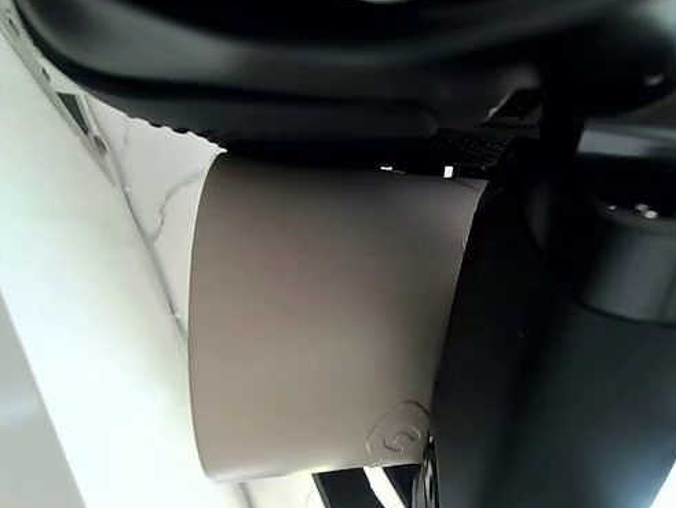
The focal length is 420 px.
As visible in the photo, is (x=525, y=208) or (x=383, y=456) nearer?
(x=525, y=208)

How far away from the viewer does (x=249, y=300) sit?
84 mm

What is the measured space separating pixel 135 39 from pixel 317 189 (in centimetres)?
4.4

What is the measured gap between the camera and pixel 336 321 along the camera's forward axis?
0.084m

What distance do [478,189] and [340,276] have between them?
37 mm

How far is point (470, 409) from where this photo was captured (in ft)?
0.224

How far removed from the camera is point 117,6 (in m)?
0.048

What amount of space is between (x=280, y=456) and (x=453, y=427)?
36 mm

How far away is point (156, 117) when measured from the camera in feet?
0.210

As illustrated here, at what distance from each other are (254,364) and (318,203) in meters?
0.034

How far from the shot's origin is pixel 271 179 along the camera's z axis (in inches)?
3.49

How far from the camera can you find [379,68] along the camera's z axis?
5.0 centimetres

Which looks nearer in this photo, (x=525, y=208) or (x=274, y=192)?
(x=525, y=208)

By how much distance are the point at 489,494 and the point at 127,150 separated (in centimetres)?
76.4

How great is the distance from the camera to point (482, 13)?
0.044 meters

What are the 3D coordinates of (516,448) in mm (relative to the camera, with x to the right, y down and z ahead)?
(27, 30, 62)

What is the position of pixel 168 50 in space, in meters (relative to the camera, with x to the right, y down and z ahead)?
(-0.019, -0.024, 0.051)

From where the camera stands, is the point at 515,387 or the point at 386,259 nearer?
the point at 515,387

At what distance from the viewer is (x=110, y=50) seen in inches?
2.07

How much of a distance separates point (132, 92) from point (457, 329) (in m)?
0.060

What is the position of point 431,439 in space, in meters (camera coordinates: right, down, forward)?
(0.019, 0.038, 0.085)
